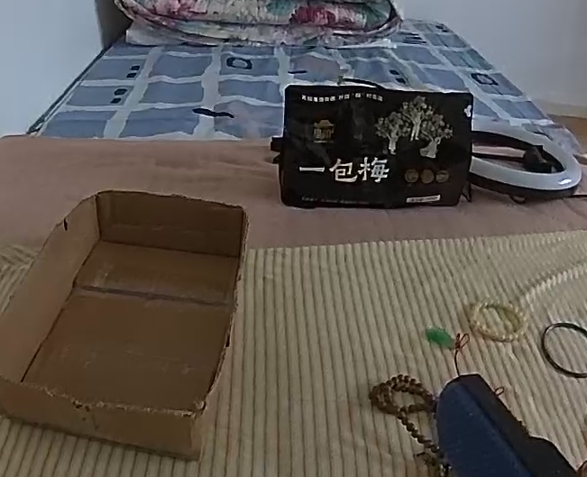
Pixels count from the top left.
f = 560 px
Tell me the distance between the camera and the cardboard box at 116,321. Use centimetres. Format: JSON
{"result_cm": 47.7}
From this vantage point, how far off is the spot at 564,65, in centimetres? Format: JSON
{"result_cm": 188.0}
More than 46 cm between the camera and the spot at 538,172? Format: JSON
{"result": true}
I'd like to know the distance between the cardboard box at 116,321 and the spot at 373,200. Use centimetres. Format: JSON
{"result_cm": 34.9}
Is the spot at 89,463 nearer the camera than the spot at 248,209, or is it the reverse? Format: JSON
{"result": "spot at 89,463"}
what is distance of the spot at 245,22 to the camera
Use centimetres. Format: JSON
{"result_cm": 128.6}
